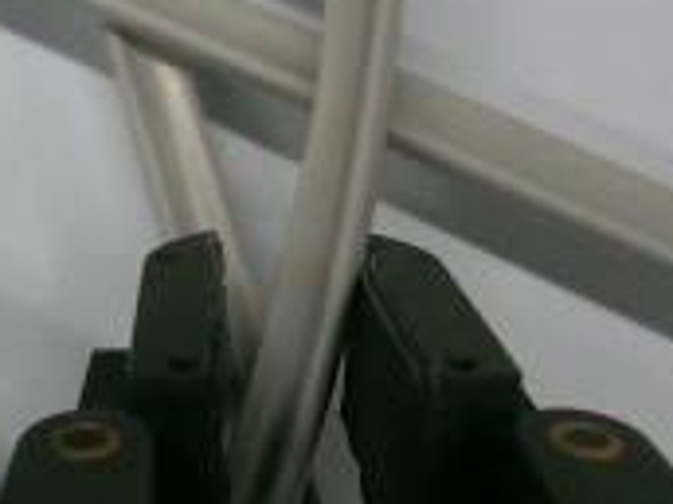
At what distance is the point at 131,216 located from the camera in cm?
12.8

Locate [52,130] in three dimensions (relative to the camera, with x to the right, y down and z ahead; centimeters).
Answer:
(-4.6, -1.9, 13.1)

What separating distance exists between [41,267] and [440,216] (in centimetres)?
6.1

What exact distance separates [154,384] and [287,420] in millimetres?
22

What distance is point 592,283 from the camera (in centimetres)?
12.4

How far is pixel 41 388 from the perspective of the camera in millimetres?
124

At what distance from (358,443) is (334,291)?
0.053 ft

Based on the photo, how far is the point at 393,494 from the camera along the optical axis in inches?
3.20

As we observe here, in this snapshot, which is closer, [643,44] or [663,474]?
[663,474]

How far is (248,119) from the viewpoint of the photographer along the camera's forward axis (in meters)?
0.121

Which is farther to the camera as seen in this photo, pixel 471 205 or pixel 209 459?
pixel 471 205

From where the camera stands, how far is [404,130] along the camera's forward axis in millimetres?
97

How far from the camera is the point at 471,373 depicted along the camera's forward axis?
2.92 inches

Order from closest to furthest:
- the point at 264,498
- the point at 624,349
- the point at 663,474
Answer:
the point at 663,474 < the point at 264,498 < the point at 624,349

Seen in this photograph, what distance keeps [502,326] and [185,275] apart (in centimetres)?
5.2

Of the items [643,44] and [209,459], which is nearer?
[209,459]

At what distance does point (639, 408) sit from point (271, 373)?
0.183ft

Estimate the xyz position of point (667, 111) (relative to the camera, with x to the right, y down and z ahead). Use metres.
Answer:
(0.046, -0.020, 0.128)

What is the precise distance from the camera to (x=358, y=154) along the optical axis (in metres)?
0.094

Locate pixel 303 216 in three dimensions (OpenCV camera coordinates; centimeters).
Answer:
(-0.4, -0.4, 9.4)

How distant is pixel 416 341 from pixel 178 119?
43 mm

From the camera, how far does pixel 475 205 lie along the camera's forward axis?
127 millimetres

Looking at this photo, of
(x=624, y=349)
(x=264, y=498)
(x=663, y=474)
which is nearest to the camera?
(x=663, y=474)
